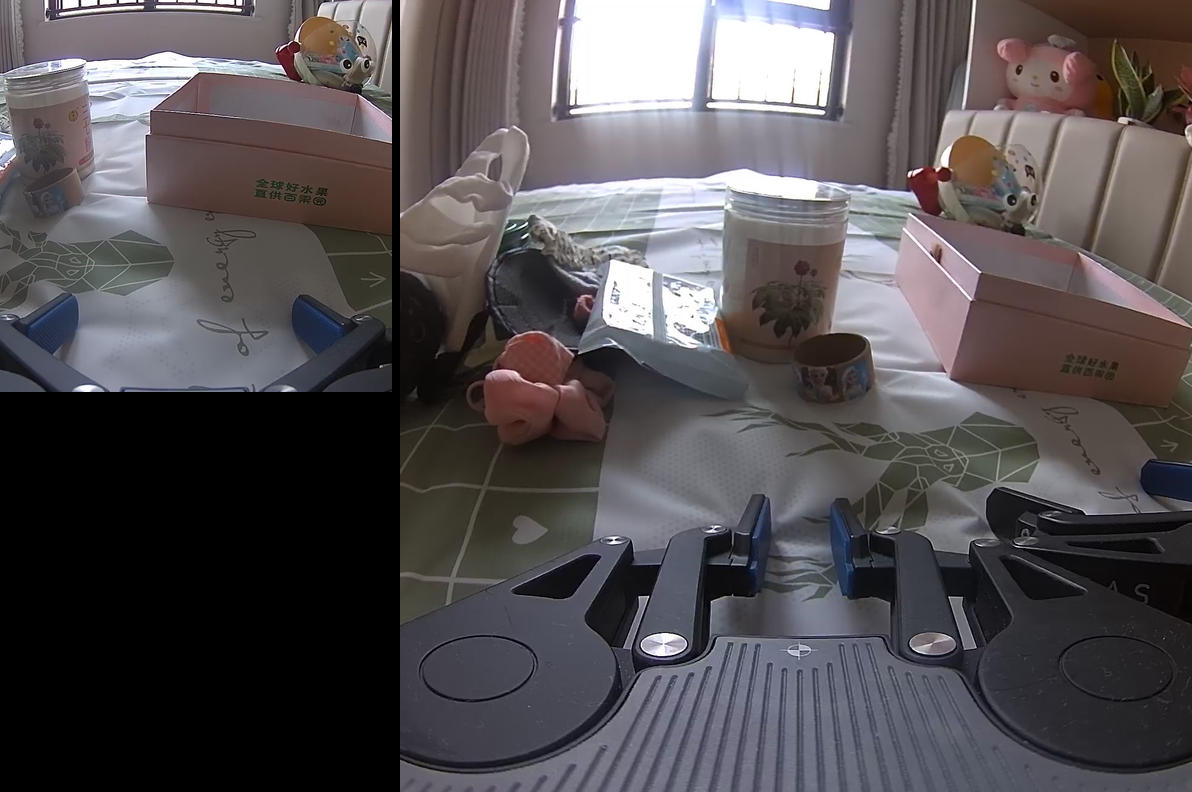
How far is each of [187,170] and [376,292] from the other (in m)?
0.14

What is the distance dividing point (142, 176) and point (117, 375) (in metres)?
0.18

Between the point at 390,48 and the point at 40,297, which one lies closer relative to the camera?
the point at 40,297

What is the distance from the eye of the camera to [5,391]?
4.7 centimetres

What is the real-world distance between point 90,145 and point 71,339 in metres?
0.20

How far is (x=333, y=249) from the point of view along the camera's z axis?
19.5 centimetres

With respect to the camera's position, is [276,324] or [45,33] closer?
[276,324]

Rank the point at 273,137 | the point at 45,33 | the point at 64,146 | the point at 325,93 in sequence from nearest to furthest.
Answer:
the point at 273,137
the point at 64,146
the point at 325,93
the point at 45,33

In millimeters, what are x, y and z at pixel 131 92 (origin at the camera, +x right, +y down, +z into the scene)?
(-124, -202, 605)

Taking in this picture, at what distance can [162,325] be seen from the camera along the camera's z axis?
14.1 cm

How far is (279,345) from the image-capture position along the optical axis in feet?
0.44

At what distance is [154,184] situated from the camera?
8.97 inches

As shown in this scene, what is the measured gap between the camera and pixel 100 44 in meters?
2.00

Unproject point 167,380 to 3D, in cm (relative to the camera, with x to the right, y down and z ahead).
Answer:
(-1.1, 7.3, 11.6)

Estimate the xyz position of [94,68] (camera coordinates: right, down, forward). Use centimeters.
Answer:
(-31.7, -40.6, 95.1)

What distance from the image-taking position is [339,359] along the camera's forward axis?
0.06 meters

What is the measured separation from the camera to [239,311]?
0.15 meters

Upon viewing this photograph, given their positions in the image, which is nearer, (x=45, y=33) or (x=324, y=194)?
(x=324, y=194)

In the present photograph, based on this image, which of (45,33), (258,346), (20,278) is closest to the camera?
(258,346)

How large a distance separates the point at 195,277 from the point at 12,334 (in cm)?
11.2

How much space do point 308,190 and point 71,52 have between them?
2236mm

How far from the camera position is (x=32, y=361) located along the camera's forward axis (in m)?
0.06

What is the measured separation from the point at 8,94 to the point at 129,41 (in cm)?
204.8
